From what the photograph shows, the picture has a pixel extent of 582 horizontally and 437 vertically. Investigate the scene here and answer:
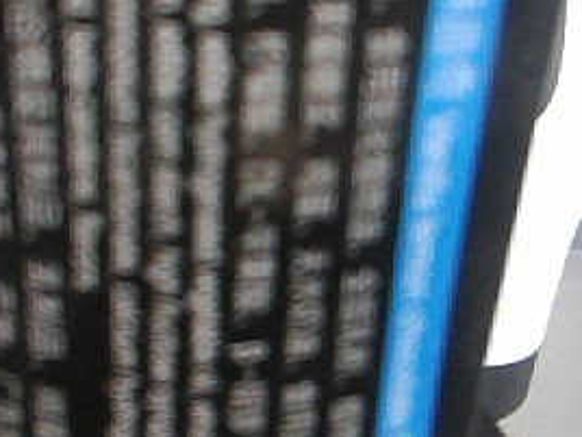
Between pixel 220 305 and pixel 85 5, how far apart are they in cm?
1.9

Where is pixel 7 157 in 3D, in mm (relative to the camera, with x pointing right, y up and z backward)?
(-16, 3, -59)

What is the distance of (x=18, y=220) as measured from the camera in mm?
61

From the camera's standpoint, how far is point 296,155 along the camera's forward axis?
0.197 ft

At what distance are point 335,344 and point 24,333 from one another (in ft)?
0.061

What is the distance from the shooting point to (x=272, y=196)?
61 millimetres

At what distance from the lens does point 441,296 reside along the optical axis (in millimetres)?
65

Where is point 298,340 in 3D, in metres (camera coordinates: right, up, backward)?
(0.000, -0.007, -0.065)

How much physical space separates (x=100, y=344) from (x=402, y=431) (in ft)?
0.064

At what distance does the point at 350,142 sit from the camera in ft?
0.198

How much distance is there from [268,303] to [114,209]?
0.011 metres

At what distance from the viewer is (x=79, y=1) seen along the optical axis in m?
0.056

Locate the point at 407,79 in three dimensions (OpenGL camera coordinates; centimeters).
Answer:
(0.6, 0.8, -5.9)

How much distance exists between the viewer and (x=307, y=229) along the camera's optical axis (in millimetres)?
62

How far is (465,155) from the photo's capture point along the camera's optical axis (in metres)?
0.062

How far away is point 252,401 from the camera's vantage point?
0.066 m

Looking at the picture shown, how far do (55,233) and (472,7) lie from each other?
2.6 cm
